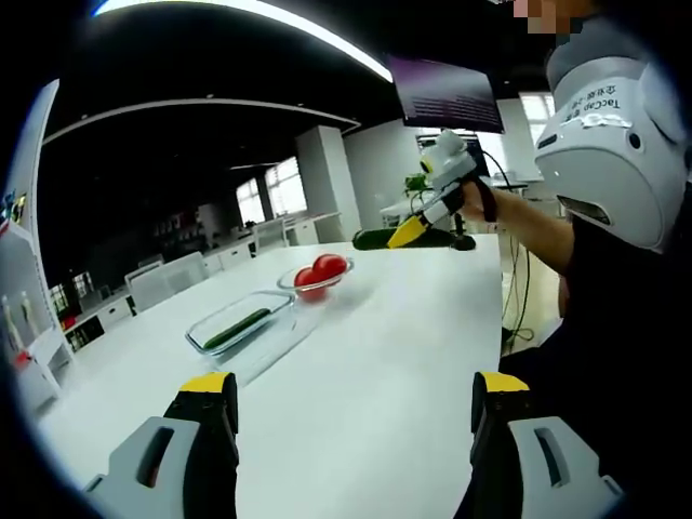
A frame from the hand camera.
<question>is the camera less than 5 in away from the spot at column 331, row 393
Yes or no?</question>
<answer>No.</answer>
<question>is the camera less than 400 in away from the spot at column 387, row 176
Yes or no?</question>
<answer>Yes.</answer>
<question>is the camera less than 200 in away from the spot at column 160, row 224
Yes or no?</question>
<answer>Yes.</answer>
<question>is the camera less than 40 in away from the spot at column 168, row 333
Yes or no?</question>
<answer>Yes.</answer>
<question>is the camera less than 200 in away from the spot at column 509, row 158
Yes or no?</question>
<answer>Yes.</answer>
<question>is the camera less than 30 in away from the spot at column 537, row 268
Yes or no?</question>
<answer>No.</answer>
